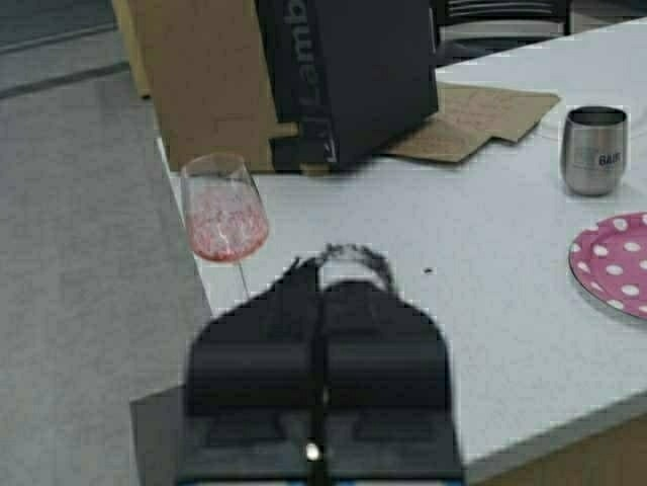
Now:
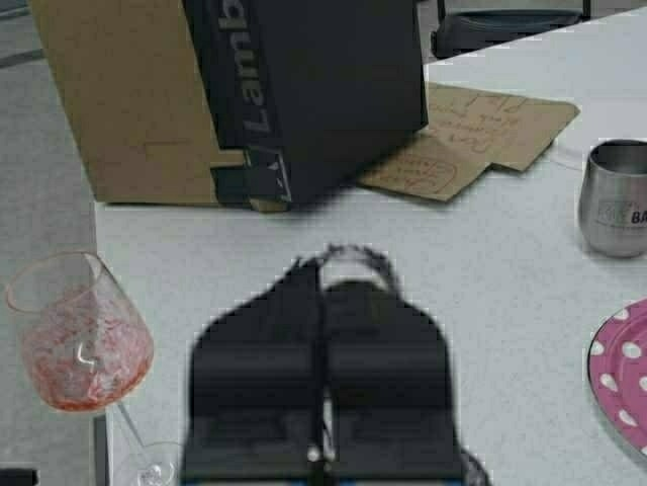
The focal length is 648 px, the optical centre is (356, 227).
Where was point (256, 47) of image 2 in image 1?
[313, 38]
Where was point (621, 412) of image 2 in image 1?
[593, 283]
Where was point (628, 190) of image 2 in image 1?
[596, 140]
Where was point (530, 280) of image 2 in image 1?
[524, 212]
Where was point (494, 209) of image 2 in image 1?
[495, 168]
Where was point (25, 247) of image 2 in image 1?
[52, 255]
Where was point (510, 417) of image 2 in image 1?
[513, 293]
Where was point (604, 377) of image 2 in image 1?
[580, 263]
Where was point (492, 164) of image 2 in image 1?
[492, 137]
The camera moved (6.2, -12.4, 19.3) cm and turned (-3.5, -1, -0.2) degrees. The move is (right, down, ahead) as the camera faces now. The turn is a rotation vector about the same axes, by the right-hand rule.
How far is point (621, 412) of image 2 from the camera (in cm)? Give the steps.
Match in image 1: (593, 283)
Lens distortion: small
With the camera's turn undone = (593, 283) rotated by (3.5, 1, 0.2) degrees = (605, 244)
Shift in y = 244 - 412 = -168 px
Pixels from centre = 244 - 227 = 17 px
Depth = (focal length × move down - pixels from centre × move ahead) / shift = (648 × (-12.4) - 17 × 19.3) / (-168) = (-8035.2 - 328.1) / (-168) = -8363.3 / (-168) = 49.8 cm
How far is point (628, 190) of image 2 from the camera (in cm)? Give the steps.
Match in image 1: (596, 140)
Lens distortion: small
With the camera's turn undone = (596, 140) rotated by (3.5, 1, 0.2) degrees = (612, 99)
Shift in y = 99 - 190 = -91 px
Pixels from centre = 99 - 227 = -128 px
Depth = (focal length × move down - pixels from centre × move ahead) / shift = (648 × (-12.4) - (-128) × 19.3) / (-91) = (-8035.2 - (-2470.4)) / (-91) = -5564.8 / (-91) = 61.2 cm
